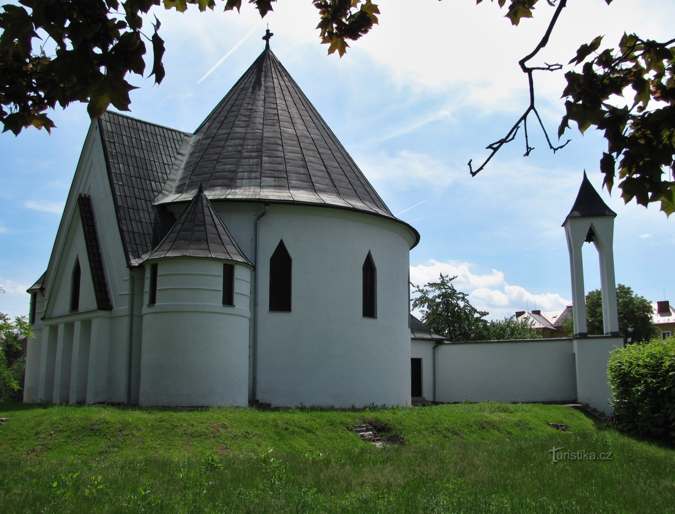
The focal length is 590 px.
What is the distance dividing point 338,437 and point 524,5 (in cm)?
1069

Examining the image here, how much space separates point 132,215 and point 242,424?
31.4 feet

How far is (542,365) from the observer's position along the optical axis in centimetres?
2519

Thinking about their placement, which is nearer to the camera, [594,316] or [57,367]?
[57,367]

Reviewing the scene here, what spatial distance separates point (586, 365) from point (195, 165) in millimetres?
17106

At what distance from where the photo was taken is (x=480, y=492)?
7.94 meters

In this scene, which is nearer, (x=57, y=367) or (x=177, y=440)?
(x=177, y=440)

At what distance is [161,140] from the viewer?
76.9ft

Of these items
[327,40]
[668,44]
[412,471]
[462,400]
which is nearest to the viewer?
[668,44]

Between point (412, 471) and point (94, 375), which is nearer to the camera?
point (412, 471)

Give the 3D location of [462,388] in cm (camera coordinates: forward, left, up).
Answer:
(2695, -569, -599)

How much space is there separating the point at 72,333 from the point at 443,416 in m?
12.8

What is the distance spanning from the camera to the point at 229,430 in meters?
12.7

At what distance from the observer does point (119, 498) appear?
7.13 metres

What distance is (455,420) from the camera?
1620 centimetres

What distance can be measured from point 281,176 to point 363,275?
14.7 feet

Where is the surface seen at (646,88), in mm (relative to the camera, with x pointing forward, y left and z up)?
(4551, -2376, 1296)

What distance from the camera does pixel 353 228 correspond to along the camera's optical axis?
67.5 feet

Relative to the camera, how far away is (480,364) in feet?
87.1

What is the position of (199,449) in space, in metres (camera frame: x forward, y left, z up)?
(11.66, 2.71, -3.80)

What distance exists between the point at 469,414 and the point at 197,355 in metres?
7.97

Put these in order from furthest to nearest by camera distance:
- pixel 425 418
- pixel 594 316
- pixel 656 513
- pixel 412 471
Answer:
pixel 594 316
pixel 425 418
pixel 412 471
pixel 656 513

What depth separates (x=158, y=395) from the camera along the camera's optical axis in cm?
1633
